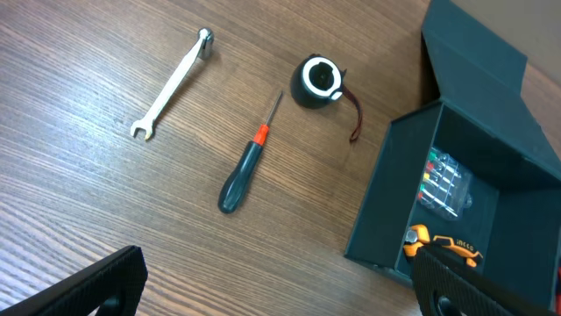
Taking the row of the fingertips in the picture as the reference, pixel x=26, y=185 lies above it.
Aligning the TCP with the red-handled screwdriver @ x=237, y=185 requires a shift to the left.
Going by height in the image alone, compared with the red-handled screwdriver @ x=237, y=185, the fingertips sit lower.
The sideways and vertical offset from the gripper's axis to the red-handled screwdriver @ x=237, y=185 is 1.7 inches to the left and 3.0 inches down.
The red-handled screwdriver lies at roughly 11.0 inches from the camera.
